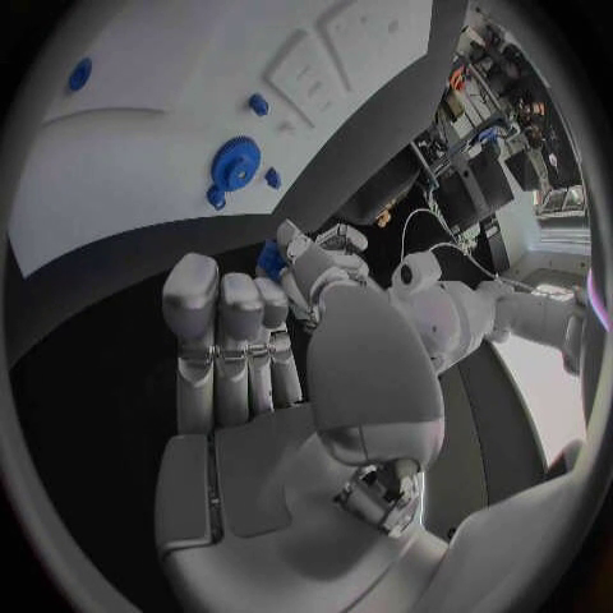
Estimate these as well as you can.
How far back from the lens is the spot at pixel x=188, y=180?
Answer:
14.0 centimeters.
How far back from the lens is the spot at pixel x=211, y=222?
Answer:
23.4 centimeters.
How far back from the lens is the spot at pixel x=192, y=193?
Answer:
15.8 centimeters.
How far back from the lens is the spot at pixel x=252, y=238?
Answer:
38.3 centimeters.
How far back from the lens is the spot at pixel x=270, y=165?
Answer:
21.2 centimeters.
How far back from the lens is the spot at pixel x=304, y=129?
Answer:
18.6 centimeters.
